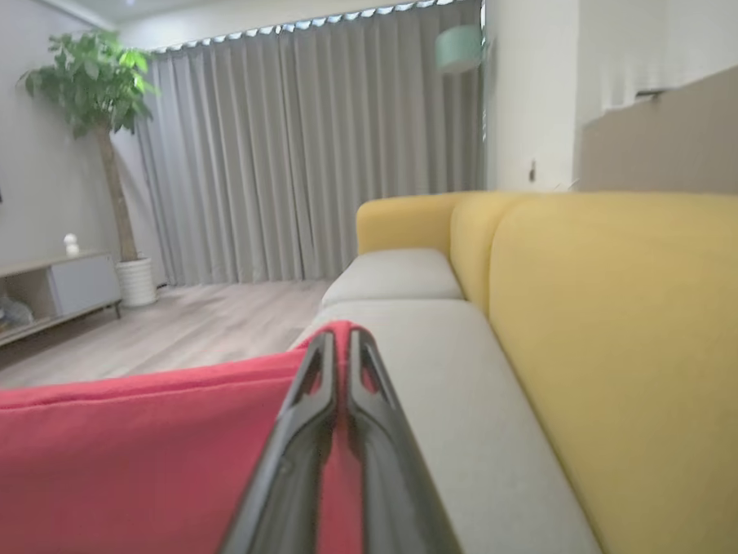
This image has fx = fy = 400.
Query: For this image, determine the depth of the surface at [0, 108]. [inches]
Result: 89
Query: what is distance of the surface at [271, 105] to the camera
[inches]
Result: 132
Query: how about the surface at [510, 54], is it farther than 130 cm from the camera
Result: yes
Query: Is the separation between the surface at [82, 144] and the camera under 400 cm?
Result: yes
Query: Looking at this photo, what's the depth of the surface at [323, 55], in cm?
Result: 325
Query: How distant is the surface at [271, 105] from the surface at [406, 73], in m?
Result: 1.10
